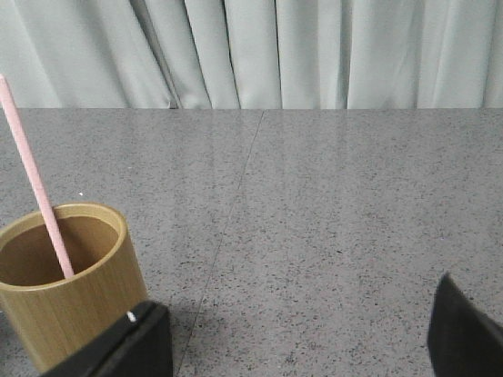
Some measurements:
[INFO] L/R offset from the gripper to the tan bamboo holder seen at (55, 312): Left 5 inches.
[INFO] the tan bamboo holder approach depth from the gripper tips: 4 inches.
